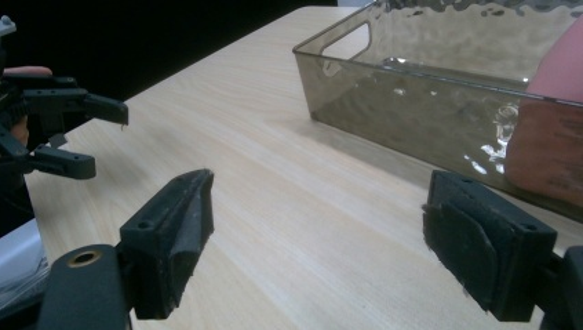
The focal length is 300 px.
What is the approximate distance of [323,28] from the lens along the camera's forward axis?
1.748 feet

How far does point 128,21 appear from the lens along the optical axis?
0.830 metres

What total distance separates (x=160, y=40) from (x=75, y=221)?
0.795 m

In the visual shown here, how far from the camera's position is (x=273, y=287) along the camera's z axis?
7.62 inches

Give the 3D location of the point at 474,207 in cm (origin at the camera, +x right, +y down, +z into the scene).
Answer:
(4.7, 1.1, 7.6)

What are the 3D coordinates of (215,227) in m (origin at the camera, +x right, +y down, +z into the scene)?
(-0.062, 0.051, 0.244)

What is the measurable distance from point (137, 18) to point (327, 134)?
823mm

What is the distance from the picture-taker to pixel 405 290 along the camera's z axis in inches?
6.81

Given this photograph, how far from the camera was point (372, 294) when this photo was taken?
6.91 inches

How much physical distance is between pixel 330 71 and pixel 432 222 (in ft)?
0.611

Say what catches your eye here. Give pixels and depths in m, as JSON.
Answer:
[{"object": "bottle", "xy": [549, 148], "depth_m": 0.163}, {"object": "bin wall", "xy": [404, 115], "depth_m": 0.223}]

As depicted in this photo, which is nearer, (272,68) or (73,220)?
(73,220)

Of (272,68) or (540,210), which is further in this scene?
(272,68)

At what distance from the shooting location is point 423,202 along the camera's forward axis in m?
0.214

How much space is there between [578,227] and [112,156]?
439 mm

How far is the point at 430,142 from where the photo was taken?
0.222m

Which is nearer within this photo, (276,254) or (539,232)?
(539,232)

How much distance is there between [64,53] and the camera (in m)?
0.716
